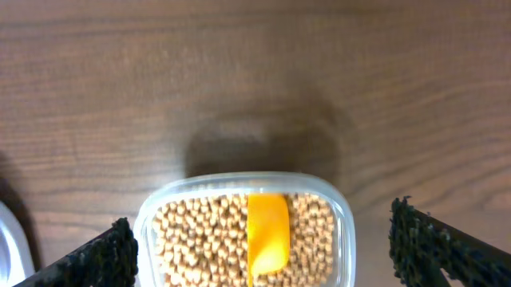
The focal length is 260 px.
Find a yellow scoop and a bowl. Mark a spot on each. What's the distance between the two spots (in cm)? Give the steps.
Yellow scoop: pixel (268, 215), depth ≈ 18.7 cm
Bowl: pixel (219, 184), depth ≈ 18.0 cm
Difference in the image plane ≈ 4.2 cm
Depth difference = 18.7 - 18.0 = 0.7 cm
Straight-line distance = √(difference in the image plane² + depth difference²) = √(4.2² + 0.7²) = 4.3 cm
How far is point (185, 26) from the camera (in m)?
0.23
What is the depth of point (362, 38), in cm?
22.4
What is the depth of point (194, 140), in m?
0.24
